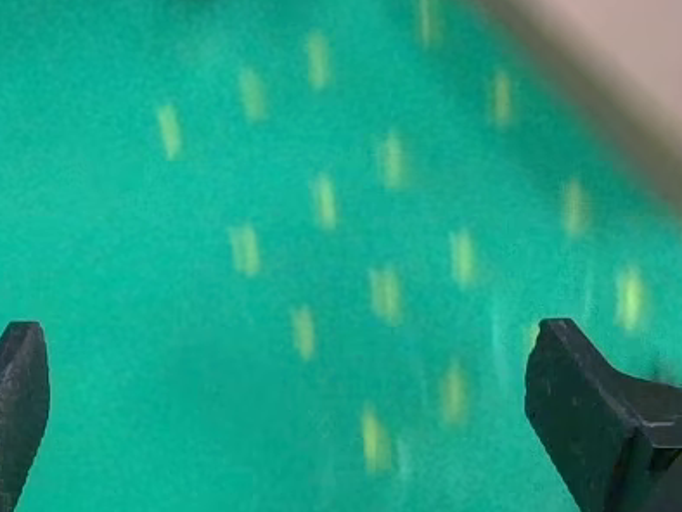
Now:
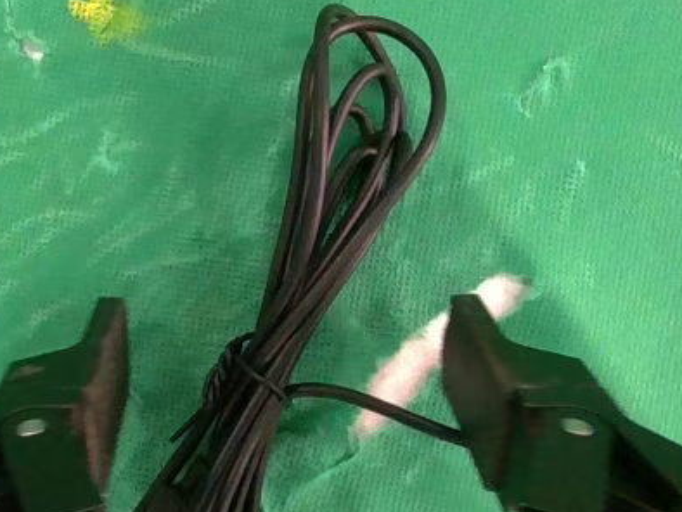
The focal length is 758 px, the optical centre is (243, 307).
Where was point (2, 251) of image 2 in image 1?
[439, 433]
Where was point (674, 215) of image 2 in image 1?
out of view
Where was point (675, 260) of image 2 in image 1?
out of view
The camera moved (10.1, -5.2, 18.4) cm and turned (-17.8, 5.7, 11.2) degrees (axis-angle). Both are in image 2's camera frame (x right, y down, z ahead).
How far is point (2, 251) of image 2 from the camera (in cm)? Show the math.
Match in image 1: (439, 433)
Lens distortion: small
With the camera's turn undone = (439, 433) rotated by (17.8, -5.7, -11.2) degrees = (358, 164)
Disparity in x = 358 - 2 = 356 px
Pixels from centre = 358 - 243 = 115 px
Depth = (focal length * move right - pixels from centre * move ahead) / disparity = (758 * 10.1 - 115 * 18.4) / 356 = (7655.8 - 2116) / 356 = 5539.8 / 356 = 15.6 cm
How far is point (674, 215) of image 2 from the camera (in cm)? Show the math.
Match in image 1: out of view, so can't triangulate
Depth by eye ~ 16.1 cm
